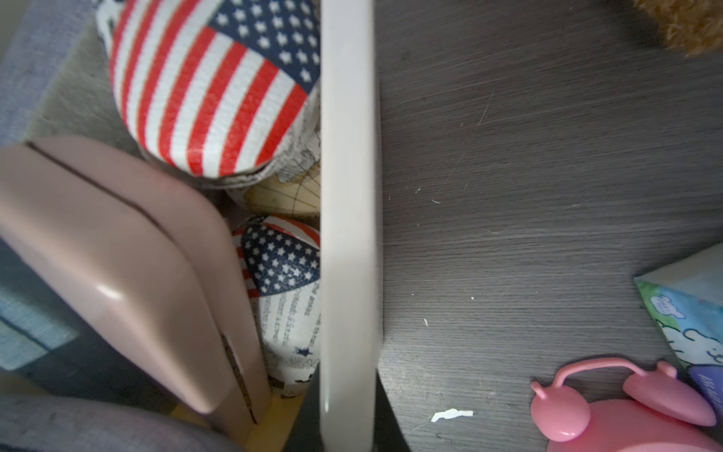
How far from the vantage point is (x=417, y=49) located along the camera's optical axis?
23.1cm

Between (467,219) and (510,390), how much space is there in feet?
0.425

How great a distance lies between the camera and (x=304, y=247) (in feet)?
0.317

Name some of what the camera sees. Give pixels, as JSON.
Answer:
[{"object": "blue-white packet", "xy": [688, 313]}]

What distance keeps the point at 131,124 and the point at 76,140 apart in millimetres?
24

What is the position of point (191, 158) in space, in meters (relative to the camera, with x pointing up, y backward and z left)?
(0.017, -0.067, 0.041)

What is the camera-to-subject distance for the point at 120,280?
0.053 meters

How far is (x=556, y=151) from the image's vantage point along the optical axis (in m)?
0.195

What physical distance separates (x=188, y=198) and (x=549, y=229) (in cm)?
23.5

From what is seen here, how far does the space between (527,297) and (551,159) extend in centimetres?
10.1

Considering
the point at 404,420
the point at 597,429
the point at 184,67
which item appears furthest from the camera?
the point at 404,420

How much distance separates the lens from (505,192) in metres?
0.204

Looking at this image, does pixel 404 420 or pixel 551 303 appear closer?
pixel 551 303

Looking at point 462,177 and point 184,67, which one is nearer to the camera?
point 184,67

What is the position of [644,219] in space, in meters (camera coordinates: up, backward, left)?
(0.006, -0.177, -0.208)

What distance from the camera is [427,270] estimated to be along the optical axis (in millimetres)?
221

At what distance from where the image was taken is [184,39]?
0.207 ft

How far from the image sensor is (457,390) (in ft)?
0.687
